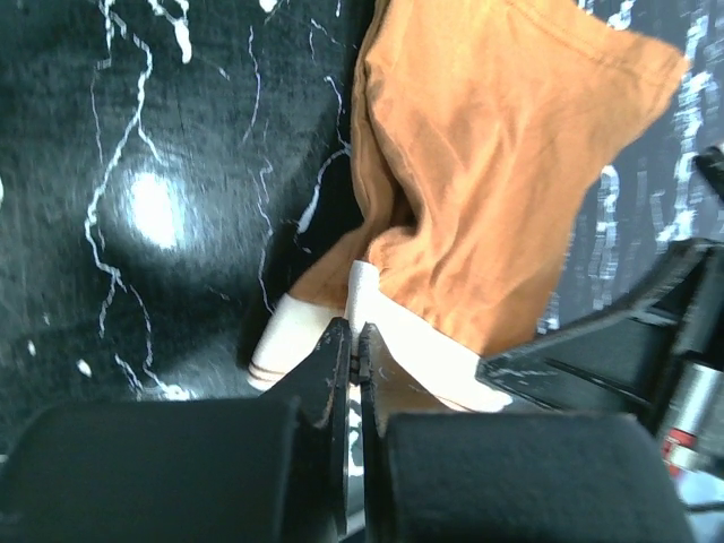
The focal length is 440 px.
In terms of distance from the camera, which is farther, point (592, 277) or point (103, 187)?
point (592, 277)

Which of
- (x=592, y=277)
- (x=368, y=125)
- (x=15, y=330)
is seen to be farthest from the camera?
(x=592, y=277)

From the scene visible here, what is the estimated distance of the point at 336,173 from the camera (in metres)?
0.175

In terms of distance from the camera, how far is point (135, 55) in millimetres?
129

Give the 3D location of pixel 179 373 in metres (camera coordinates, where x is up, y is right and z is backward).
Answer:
(-0.034, -0.064, -0.152)

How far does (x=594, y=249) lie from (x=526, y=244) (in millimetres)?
91

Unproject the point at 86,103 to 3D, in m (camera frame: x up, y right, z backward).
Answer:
(0.049, -0.079, -0.124)

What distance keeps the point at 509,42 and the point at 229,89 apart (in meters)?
0.146

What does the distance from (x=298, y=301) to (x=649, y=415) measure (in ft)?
0.542

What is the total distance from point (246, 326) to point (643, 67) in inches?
10.37

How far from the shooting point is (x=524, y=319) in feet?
0.802

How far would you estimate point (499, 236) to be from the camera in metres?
0.232

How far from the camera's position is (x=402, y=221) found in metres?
0.189

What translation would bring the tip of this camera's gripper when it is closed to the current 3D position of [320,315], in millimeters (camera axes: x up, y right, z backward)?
(4, -15, -22)

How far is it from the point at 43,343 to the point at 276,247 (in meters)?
0.078

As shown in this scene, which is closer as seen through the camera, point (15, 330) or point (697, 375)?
point (15, 330)

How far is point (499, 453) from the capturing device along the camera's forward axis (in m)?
0.033

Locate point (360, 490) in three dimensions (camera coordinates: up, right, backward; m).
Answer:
(-0.107, -0.002, -0.218)

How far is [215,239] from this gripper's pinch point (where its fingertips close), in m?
0.059

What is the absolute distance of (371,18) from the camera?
0.172 m

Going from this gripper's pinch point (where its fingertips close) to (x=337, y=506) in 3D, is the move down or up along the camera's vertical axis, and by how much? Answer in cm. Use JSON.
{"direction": "down", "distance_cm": 1.7}

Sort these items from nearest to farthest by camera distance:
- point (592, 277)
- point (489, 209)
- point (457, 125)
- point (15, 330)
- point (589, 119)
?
point (15, 330), point (457, 125), point (489, 209), point (589, 119), point (592, 277)

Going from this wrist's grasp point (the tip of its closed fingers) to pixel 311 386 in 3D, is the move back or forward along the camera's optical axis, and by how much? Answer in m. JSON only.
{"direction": "back", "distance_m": 0.061}

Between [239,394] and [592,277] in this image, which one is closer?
[239,394]

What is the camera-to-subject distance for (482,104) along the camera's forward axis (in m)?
0.207

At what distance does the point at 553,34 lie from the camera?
0.229 m

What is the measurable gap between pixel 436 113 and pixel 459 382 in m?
0.132
